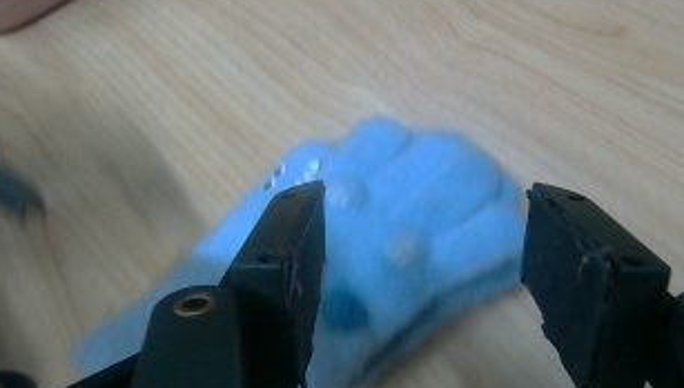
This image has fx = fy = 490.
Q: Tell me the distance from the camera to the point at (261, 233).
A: 8.6 cm
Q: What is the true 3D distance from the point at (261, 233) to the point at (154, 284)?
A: 11.3 cm
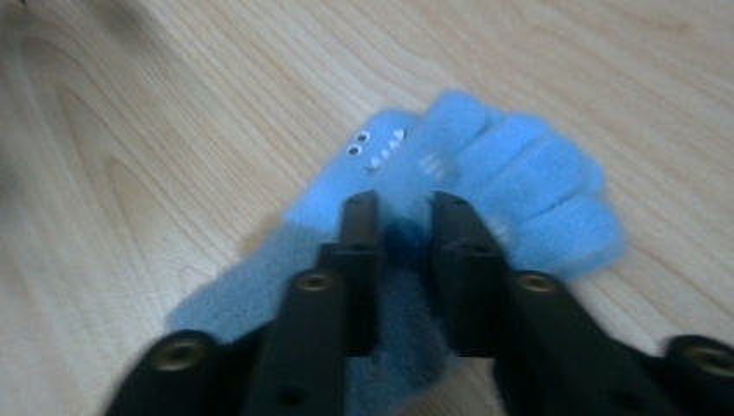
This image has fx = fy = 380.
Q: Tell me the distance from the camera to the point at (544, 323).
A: 6.0 cm
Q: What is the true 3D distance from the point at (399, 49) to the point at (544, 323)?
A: 14.0 cm
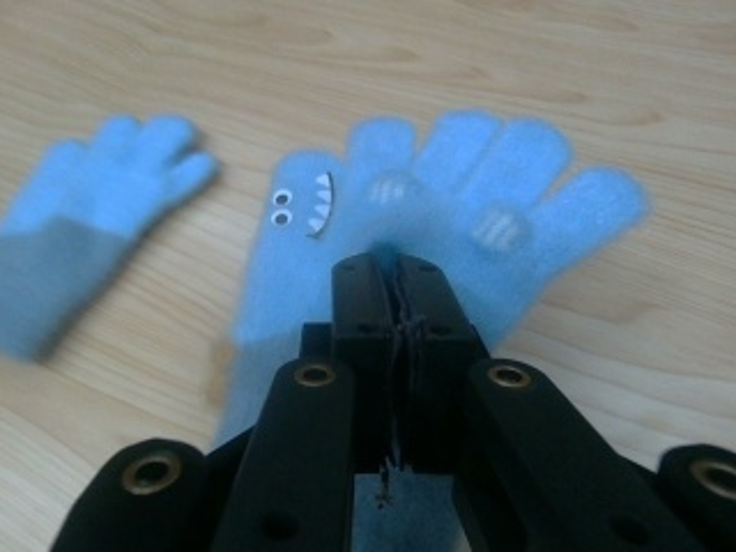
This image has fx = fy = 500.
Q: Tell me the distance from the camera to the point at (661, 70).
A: 24.9 cm
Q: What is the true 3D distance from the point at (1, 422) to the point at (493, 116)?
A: 24.4 cm
